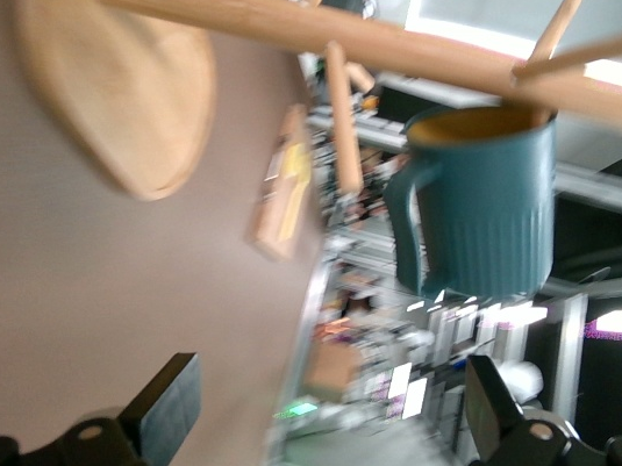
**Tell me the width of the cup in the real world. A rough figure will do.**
About 0.09 m, judging by the image.

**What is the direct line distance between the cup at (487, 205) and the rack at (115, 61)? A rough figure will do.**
0.22 m

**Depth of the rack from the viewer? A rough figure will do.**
Looks like 0.26 m.

